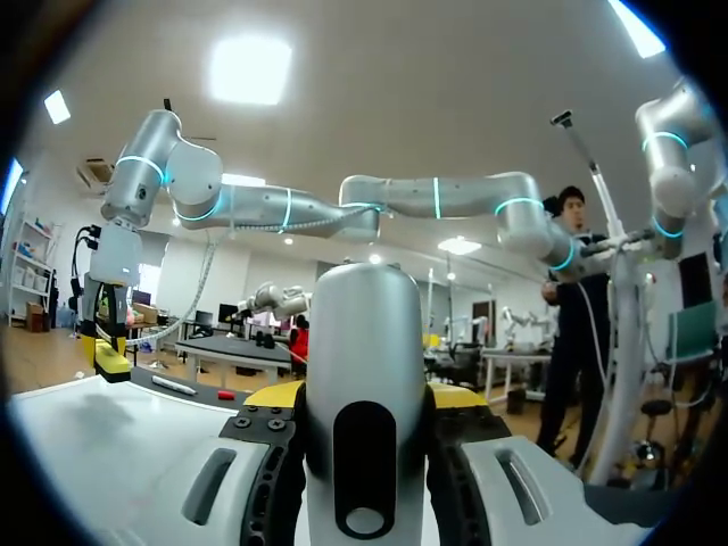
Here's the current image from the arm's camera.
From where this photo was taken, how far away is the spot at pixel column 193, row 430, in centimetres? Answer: Approx. 22.0 cm
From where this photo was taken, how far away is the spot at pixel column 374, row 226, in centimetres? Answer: Approx. 55.0 cm
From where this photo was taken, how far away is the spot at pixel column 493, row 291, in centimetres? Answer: Approx. 523.3 cm
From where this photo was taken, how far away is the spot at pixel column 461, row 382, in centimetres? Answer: Approx. 220.9 cm
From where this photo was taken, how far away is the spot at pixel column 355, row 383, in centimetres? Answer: Approx. 7.7 cm
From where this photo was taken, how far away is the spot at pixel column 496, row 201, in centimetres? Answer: Approx. 46.2 cm
